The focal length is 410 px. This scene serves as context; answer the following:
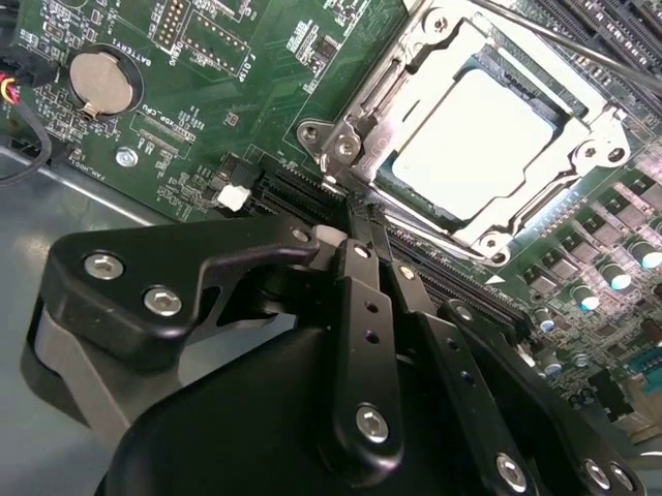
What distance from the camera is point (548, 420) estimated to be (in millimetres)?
87

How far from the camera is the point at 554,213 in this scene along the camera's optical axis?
159 millimetres

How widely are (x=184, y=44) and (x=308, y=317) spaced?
0.312 ft

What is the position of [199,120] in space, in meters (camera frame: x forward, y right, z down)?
(0.144, -0.046, -0.044)

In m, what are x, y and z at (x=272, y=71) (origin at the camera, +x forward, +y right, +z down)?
(0.134, -0.018, -0.057)

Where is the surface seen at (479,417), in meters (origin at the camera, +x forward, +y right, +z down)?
(0.074, 0.027, 0.031)

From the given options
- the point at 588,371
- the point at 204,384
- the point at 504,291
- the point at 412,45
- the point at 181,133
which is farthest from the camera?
the point at 588,371

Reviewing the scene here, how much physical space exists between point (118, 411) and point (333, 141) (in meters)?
0.106

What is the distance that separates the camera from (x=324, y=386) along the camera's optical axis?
7.1cm

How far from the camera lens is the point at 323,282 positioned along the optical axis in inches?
4.49

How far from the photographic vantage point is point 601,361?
20.7cm

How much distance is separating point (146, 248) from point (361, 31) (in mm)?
94

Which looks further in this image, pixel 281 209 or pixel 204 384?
pixel 281 209

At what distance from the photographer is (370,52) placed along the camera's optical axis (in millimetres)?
129

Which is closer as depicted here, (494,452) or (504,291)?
(494,452)

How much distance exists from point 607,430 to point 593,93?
0.172 metres

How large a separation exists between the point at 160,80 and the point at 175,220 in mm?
56

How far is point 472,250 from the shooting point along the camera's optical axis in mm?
168

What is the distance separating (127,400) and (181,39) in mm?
113

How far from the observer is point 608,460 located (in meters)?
0.082

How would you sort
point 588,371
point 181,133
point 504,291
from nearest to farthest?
point 181,133 → point 504,291 → point 588,371

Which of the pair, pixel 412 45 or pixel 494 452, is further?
pixel 412 45

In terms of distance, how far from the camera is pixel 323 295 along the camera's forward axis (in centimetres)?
10.9
